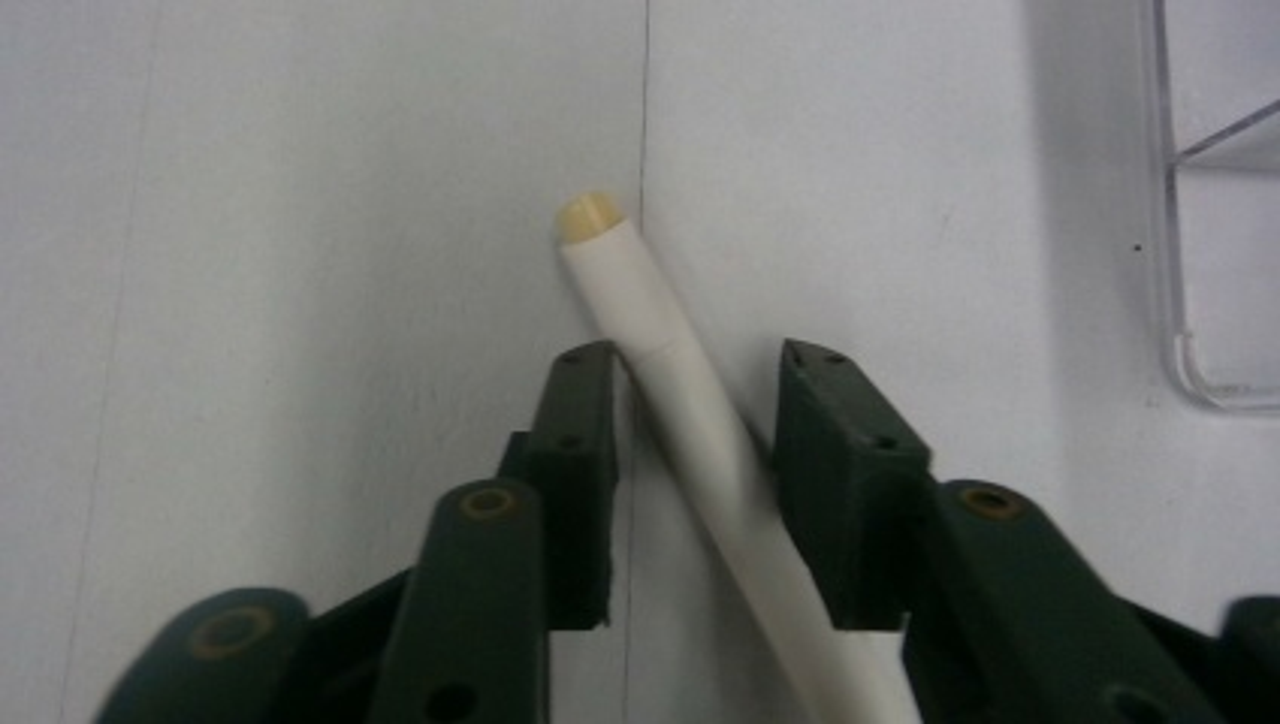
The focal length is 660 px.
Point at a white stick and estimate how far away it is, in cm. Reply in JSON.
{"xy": [834, 662], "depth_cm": 8.4}
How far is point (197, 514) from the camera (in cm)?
11.1
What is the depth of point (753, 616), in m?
0.11
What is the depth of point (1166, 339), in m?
0.11
